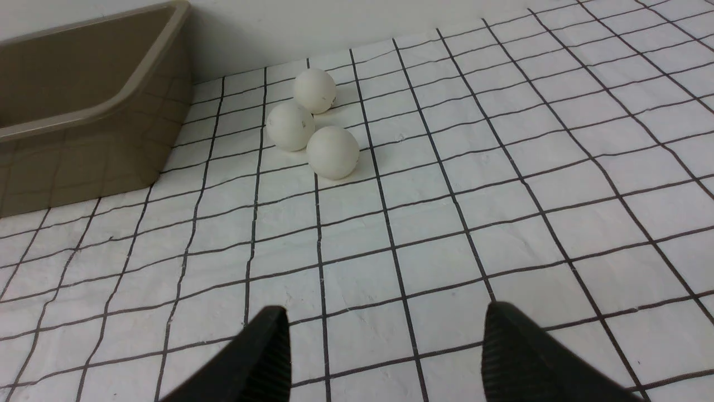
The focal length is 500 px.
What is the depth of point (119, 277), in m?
0.364
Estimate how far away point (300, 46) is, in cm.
56.5
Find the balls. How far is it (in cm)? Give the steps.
Position in the image: (333, 152)
Edge pixels: (324, 177), (341, 127)
Span in pixels = sqrt((341 - 324)^2 + (177 - 127)^2) = 53 px
Actual span: about 4.0 cm
Depth = focal length * actual span / span in pixels = 500 * 4.0 / 53 = 37.7 cm
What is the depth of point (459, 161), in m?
0.383
